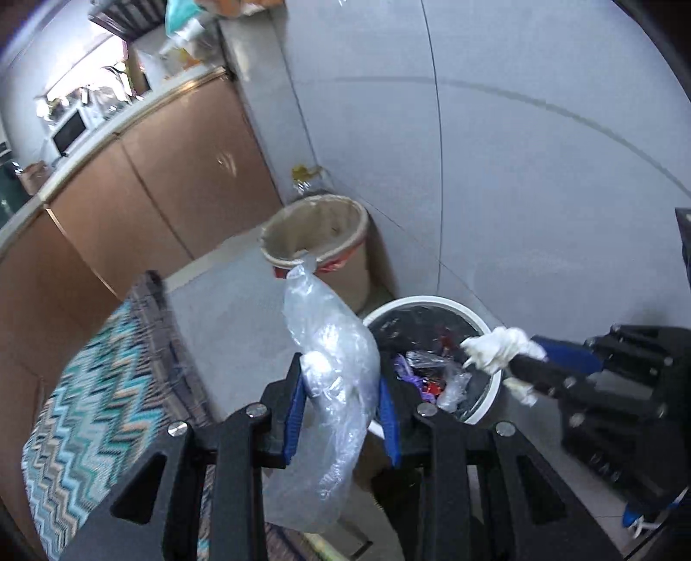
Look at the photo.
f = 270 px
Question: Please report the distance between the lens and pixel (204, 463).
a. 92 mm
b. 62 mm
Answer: b

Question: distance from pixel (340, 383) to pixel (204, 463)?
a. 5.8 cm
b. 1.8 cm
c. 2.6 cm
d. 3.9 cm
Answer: a

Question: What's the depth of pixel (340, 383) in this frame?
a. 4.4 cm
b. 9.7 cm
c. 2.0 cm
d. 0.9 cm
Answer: b

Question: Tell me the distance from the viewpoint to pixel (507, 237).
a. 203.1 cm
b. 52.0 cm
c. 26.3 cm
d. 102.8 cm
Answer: c

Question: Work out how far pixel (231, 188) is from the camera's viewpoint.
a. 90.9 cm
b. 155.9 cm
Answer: a

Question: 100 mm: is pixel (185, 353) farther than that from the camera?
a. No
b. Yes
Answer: b

